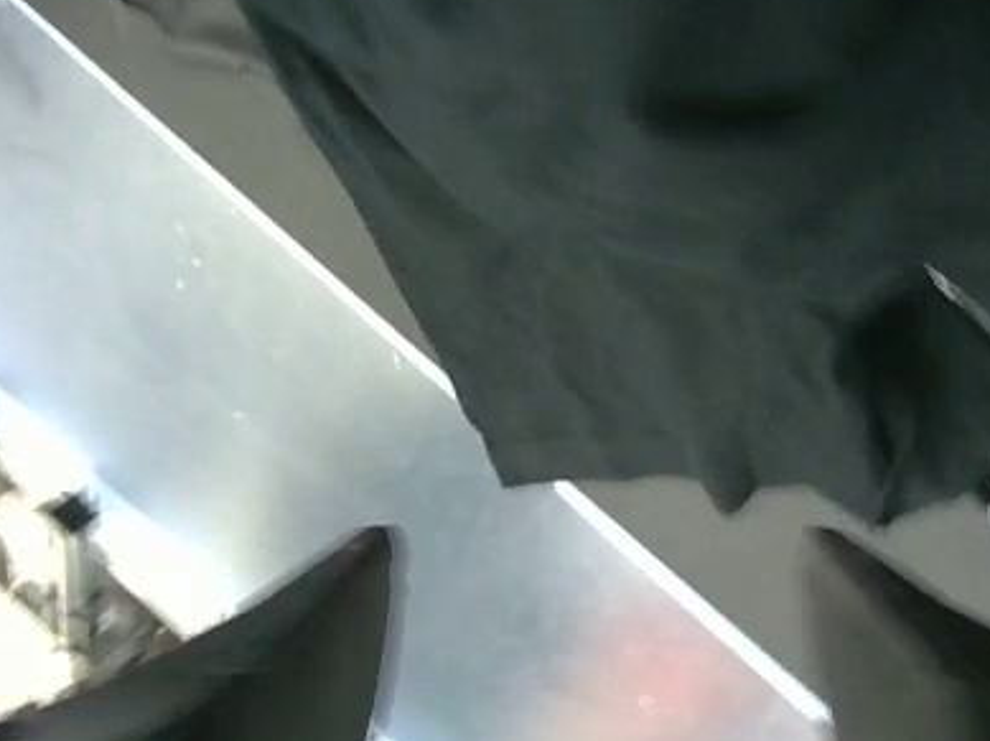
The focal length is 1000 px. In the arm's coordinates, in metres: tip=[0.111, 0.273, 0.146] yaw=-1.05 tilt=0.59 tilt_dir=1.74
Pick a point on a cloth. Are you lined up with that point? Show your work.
Cloth: pixel (662, 85)
Spot straight below the gripper: (855, 256)
Gap right in the picture ~ -0.024 m
Gap up in the picture ~ 0.046 m
Picture right, in the arm's axes = (cos(yaw), sin(yaw)) = (cos(-1.05), sin(-1.05)) = (0.498, -0.867)
Picture up, in the arm's axes = (-sin(yaw), cos(yaw)) = (0.867, 0.498)
Move = gap right * picture right + gap up * picture up = -0.024 * (0.498, -0.867) + 0.046 * (0.867, 0.498) = (0.028, 0.044) m
Target = tip + move = (0.111, 0.273) + (0.028, 0.044) = (0.139, 0.317) m
Length of the move = sqrt(0.028**2 + 0.044**2) = 0.052 m
Lined up (within 0.02 m)? 0.052 >= 0.02, so no
